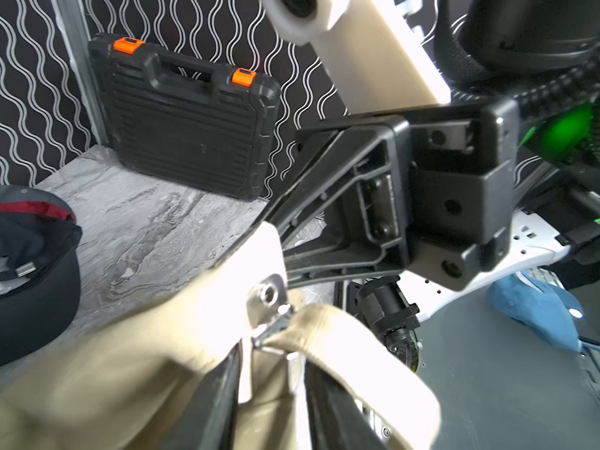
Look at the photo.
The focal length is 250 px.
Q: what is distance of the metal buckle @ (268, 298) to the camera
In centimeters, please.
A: 9.4 cm.
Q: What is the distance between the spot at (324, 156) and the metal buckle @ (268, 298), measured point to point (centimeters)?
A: Approximately 6.2 cm.
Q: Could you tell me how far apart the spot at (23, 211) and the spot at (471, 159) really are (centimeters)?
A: Roughly 61.9 cm in a straight line.
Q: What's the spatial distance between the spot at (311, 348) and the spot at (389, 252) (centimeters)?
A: Close to 7.2 cm.
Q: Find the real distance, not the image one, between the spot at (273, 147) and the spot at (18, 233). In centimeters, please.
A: Estimated: 49.4 cm.
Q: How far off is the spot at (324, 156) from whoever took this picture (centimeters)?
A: The spot at (324, 156) sits about 11.3 cm away.
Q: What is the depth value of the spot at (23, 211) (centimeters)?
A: Estimated at 38.8 cm.
